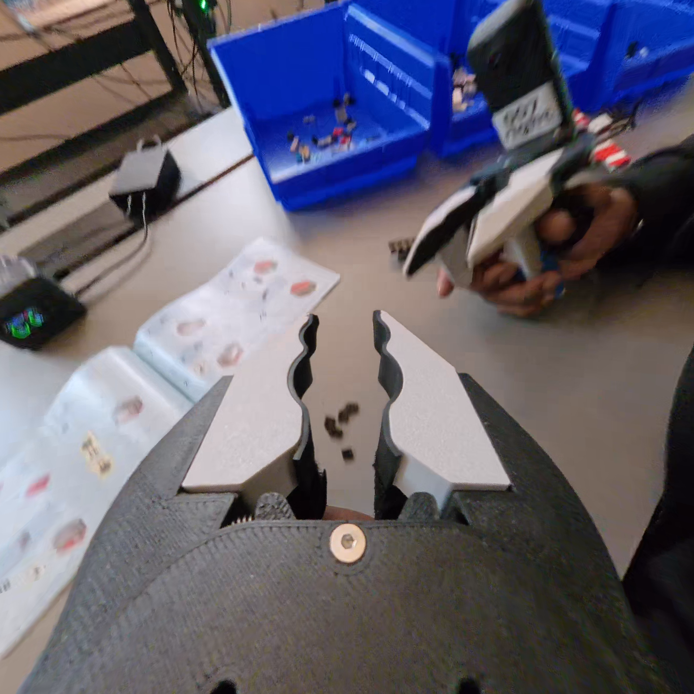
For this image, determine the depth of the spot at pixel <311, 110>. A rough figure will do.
50 cm
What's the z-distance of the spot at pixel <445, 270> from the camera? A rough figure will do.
22 cm
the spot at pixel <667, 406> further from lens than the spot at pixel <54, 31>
no
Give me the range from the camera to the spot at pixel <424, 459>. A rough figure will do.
7 cm
